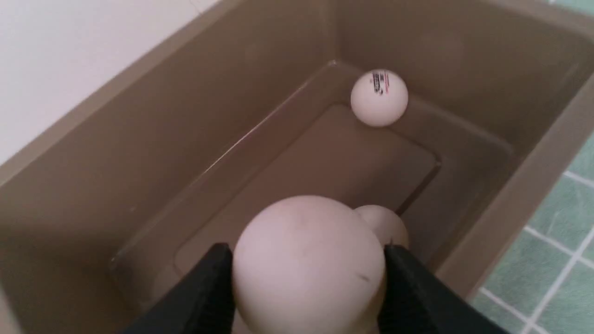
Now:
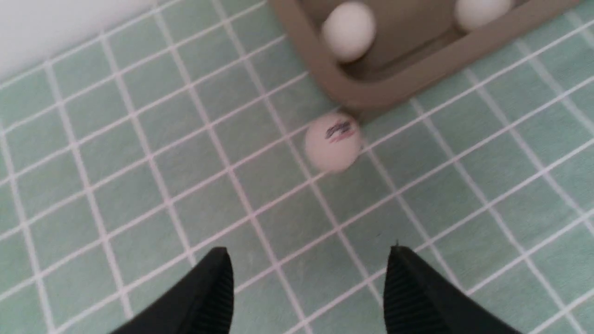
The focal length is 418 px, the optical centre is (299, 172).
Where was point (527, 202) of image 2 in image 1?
out of view
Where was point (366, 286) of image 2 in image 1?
out of view
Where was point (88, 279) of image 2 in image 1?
out of view
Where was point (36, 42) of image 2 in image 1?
out of view
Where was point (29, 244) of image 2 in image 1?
out of view
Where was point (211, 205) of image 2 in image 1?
out of view
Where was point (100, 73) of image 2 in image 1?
out of view
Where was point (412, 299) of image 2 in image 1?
on the gripper
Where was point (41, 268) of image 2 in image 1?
out of view
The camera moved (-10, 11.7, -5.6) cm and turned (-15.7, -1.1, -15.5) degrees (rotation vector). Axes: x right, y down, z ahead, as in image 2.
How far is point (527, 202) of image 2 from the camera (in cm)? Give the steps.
Match in image 1: out of view, so can't triangulate
Estimated depth ≈ 28.3 cm
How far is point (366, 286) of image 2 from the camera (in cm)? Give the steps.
Match in image 1: out of view, so can't triangulate
Estimated depth ≈ 27.1 cm
